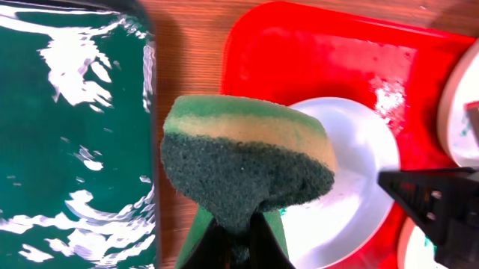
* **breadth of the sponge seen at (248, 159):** 2.2 in.
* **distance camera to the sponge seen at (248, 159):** 2.8 in.
